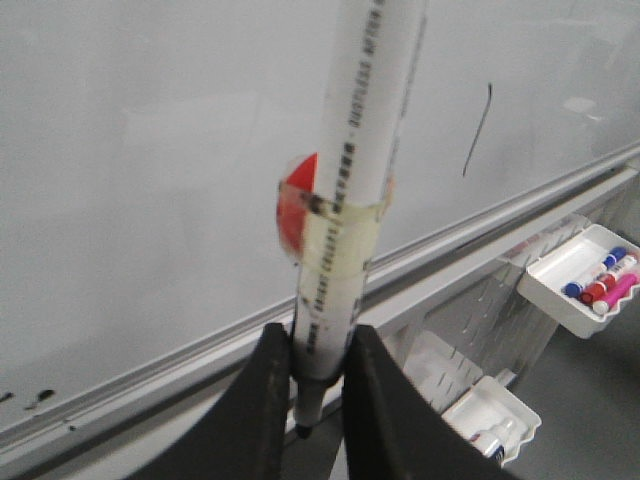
Query: How far from the camera would you say point <464, 223> is? Answer in a sentence.
Result: In this image, the depth of point <464, 223> is roughly 32.0 cm.
Query: Does point <106, 130> appear deeper in the image than point <2, 74>? Return a boolean.
Result: True
Query: How far away does point <150, 436> sit from the point where this was shot? Answer in a sentence.
Result: From the viewpoint of this photo, point <150, 436> is 21.0 cm away.
Query: Please tell me the depth of point <374, 398> as seen from the camera. Answer in a sentence.
Result: The range from the camera to point <374, 398> is 8.1 cm.
Query: Is point <324, 346> more distant from the camera than 6 cm? Return a boolean.
Result: True
Query: What's the distance to point <17, 38> from the camera position? Answer in a sentence.
Result: From the lens, point <17, 38> is about 9.9 cm away.
Query: I'd like to know the distance between point <150, 436> and point <106, 130>. Answer in a sentence.
Result: The vector from point <150, 436> to point <106, 130> has a length of 14.5 cm.
